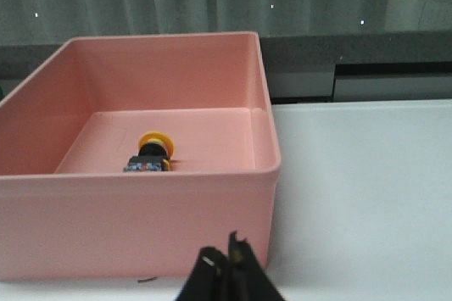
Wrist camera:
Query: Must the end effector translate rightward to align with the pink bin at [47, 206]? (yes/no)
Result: no
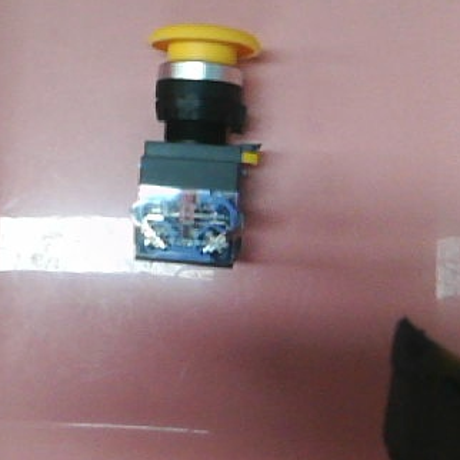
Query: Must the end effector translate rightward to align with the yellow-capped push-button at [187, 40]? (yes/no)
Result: yes
